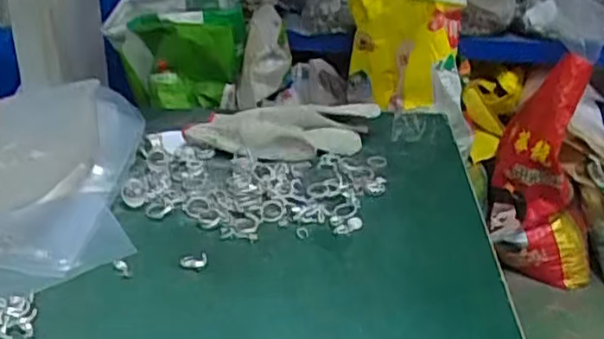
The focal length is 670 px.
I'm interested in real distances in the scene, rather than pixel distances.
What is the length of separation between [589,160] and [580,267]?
0.930 feet

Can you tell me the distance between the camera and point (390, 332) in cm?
46.1

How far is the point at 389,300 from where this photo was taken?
0.491 metres

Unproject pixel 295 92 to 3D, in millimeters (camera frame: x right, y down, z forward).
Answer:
(-17, -215, 1867)

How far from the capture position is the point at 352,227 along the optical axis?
1.901 ft

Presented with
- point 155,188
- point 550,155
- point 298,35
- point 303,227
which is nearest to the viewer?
point 303,227

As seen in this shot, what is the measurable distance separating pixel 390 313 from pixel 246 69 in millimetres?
1144

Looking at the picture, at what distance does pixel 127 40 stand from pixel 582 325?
134.5cm

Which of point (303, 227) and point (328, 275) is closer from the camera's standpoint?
point (328, 275)

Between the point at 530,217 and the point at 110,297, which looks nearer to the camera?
the point at 110,297

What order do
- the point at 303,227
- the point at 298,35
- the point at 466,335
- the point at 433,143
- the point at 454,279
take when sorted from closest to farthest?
the point at 466,335, the point at 454,279, the point at 303,227, the point at 433,143, the point at 298,35

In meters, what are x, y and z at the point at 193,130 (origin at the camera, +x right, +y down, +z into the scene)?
(-0.116, -0.042, 0.721)

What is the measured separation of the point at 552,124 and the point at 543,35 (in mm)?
341

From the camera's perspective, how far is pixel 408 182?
25.85 inches

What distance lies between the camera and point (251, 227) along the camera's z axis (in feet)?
1.890

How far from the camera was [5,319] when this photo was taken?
1.514ft

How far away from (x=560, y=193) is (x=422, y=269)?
49.92 inches

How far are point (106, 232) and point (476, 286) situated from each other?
0.299 m

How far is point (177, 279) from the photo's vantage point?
51.1 cm

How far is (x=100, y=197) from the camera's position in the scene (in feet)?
1.906

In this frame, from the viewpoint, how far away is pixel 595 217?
1703 millimetres

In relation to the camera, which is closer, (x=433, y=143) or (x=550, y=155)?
(x=433, y=143)

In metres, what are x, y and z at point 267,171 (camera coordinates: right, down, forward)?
(-0.034, 0.002, 0.659)
